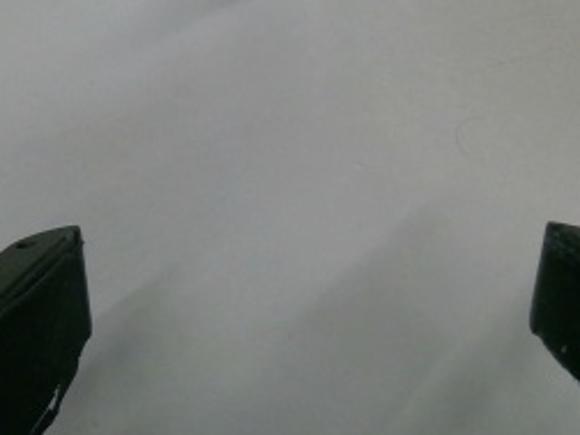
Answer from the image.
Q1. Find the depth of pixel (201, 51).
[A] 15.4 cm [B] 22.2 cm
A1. A

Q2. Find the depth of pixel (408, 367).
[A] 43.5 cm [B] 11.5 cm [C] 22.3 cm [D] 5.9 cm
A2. B

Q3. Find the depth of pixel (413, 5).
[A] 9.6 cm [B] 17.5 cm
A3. B

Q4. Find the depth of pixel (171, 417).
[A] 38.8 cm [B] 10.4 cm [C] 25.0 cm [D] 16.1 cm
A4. B

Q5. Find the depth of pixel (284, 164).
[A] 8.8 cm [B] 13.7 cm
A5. B

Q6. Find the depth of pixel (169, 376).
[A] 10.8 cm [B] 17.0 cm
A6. A

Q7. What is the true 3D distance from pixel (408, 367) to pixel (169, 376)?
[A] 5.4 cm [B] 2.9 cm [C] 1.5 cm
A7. A

